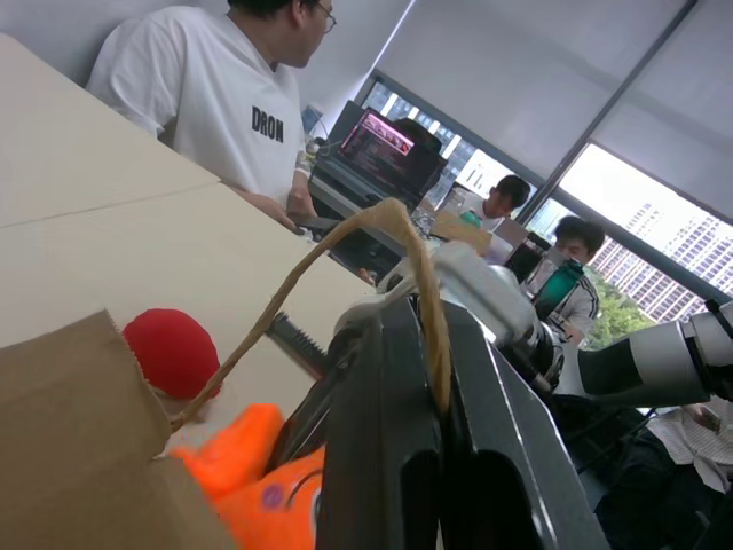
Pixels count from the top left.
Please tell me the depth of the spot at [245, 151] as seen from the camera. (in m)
1.019
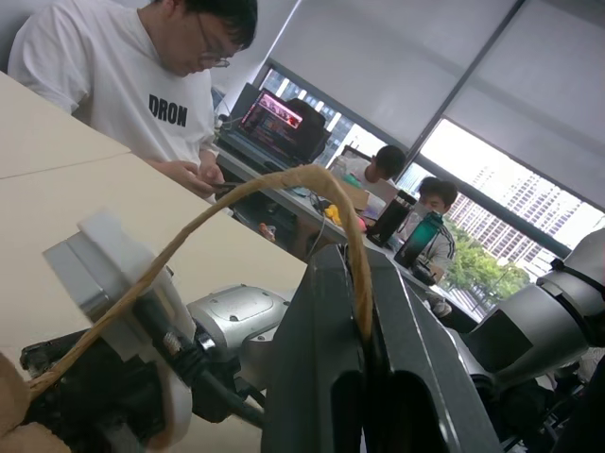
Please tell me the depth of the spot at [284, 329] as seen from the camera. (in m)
0.067
